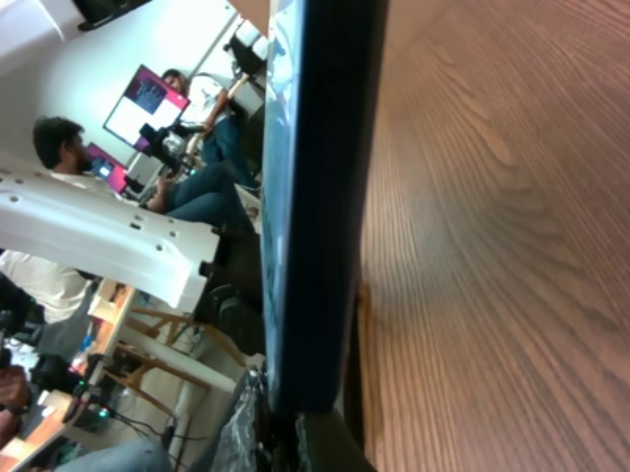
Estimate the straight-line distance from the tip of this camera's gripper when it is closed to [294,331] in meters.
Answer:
0.04

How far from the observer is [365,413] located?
0.37 m

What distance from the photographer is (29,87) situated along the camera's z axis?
3160 mm

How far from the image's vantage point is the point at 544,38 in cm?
47.5

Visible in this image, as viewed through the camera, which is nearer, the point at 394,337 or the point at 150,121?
the point at 394,337

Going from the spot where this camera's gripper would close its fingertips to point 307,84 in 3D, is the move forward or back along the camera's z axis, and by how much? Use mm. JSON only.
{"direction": "back", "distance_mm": 48}

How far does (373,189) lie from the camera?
57.0cm

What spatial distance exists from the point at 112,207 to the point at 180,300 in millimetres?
92

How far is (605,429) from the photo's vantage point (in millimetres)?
237

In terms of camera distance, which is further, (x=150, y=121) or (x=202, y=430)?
(x=150, y=121)

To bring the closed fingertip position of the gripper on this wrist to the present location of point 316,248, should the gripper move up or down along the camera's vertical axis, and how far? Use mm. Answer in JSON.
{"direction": "up", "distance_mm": 33}

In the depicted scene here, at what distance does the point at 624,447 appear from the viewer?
0.23 metres

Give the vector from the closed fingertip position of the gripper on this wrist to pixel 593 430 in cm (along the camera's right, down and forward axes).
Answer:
(15.8, 7.3, 14.5)

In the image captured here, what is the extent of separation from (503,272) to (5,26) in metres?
0.36

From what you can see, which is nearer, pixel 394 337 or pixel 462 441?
pixel 462 441

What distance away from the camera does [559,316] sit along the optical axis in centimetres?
29.0

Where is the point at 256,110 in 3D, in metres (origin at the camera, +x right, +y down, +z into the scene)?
(-0.489, -1.043, 3.513)

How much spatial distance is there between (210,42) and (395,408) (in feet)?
11.62

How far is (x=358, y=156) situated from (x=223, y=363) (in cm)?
254.8

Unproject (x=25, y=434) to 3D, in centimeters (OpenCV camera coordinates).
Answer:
(-100.9, 69.3, 142.2)

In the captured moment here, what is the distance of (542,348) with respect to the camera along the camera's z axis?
0.940 feet

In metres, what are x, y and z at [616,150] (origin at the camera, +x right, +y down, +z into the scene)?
(0.226, -0.065, 0.329)

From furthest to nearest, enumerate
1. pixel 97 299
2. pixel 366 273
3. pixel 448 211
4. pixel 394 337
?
pixel 97 299
pixel 366 273
pixel 448 211
pixel 394 337

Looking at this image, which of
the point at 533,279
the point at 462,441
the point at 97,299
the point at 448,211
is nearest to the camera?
the point at 462,441

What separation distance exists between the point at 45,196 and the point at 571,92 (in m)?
0.46

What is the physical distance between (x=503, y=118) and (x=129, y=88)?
228.7 centimetres

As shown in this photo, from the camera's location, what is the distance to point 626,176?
31.1cm
